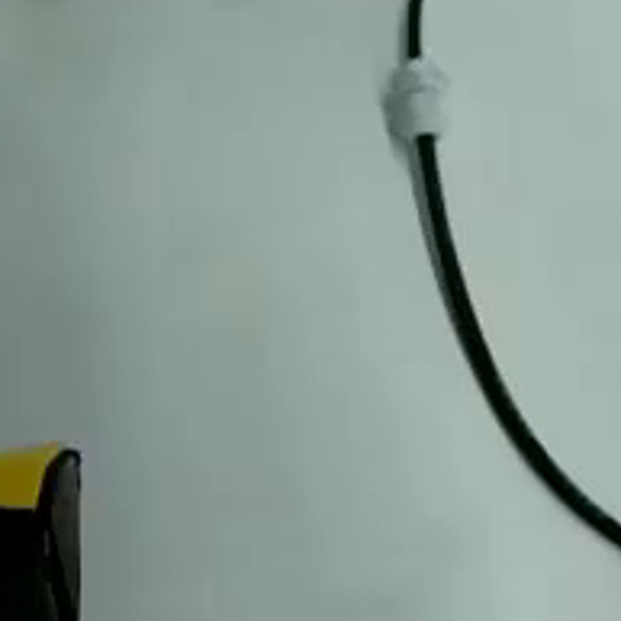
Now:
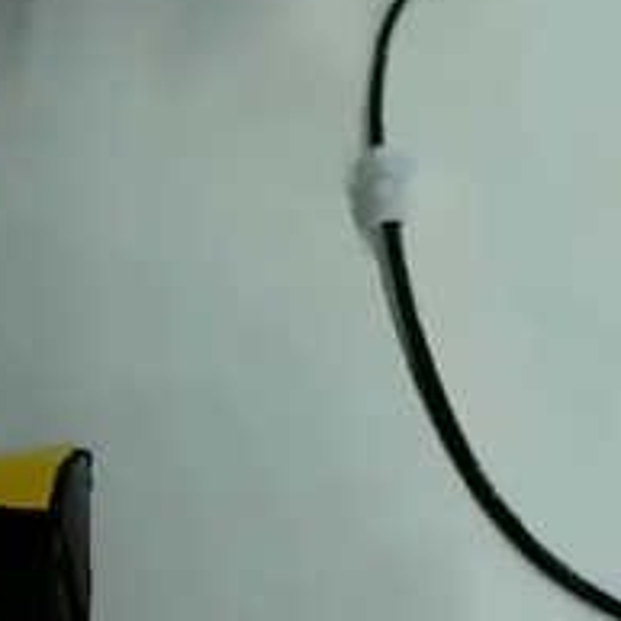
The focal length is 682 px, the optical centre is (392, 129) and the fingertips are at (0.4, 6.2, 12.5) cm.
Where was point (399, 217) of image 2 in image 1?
[435, 130]
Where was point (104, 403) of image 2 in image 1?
[127, 320]
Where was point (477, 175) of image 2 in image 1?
[514, 94]
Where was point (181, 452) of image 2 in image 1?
[205, 368]
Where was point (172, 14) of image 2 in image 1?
out of view
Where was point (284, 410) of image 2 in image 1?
[312, 325]
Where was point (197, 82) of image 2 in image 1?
[239, 2]
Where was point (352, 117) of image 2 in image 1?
[390, 31]
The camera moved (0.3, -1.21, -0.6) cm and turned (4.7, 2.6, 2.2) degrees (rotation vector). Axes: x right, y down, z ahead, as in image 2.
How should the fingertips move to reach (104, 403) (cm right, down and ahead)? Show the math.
Match in image 1: (127, 320)
Lens distortion: too large to triangulate
Estimated depth: about 20.6 cm
Right of the camera: about -9.9 cm
Down from the camera: about 9.4 cm
From the fingertips = (right, down, depth) - fingertips = (-9.9, 9.4, 20.6) - (0.4, 6.2, 12.5) = (-10.3, 3.2, 8.1) cm
Would closing now pinch that exact spot? no
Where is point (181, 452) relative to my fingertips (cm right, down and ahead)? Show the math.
Match in image 1: (205, 368)
Lens distortion: too large to triangulate
Estimated depth: about 20.1 cm
Right of the camera: about -7.0 cm
Down from the camera: about 10.7 cm
From the fingertips = (right, down, depth) - fingertips = (-7.0, 10.7, 20.1) - (0.4, 6.2, 12.5) = (-7.4, 4.5, 7.6) cm
Would closing now pinch that exact spot? no
